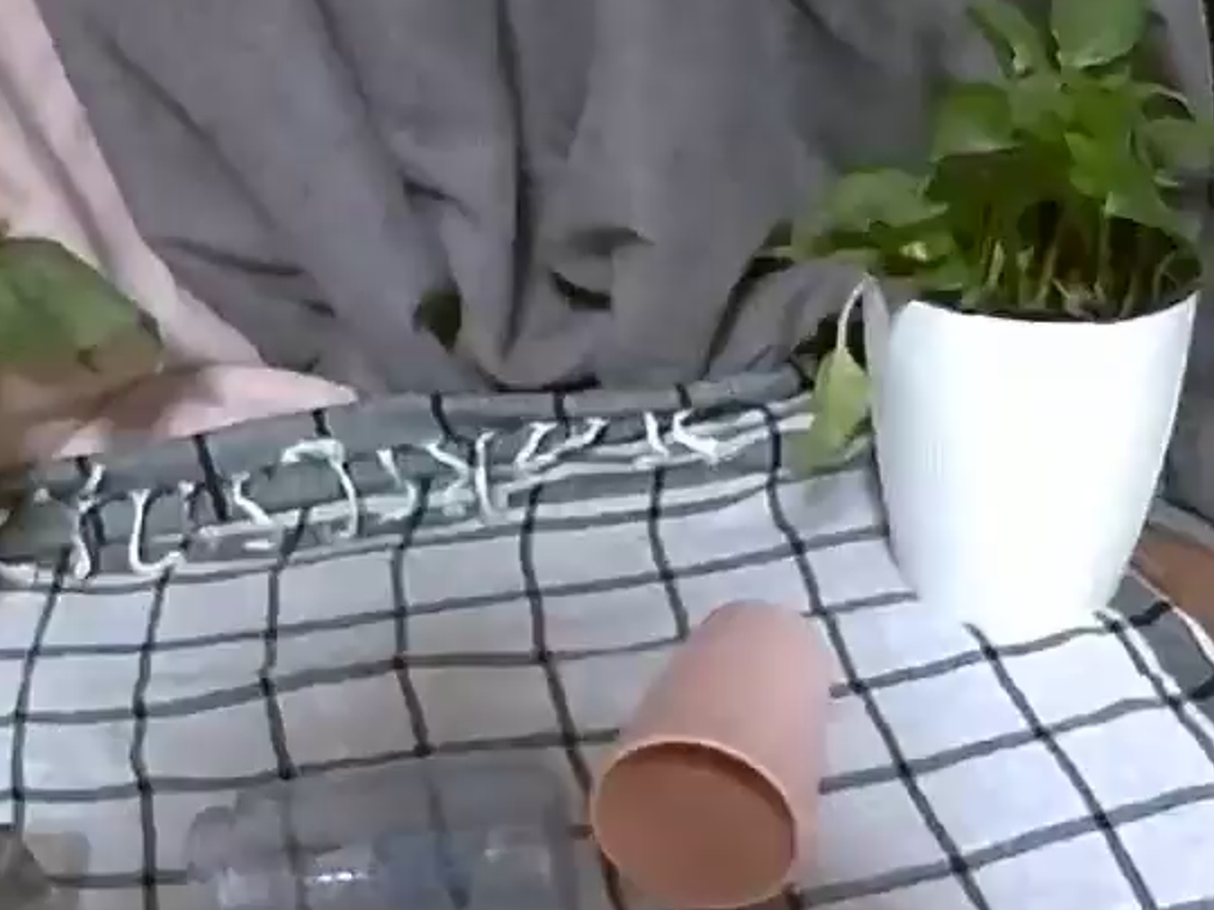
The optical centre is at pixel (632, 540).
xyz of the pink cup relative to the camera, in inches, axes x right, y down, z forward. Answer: [0.6, 2.9, 18.7]
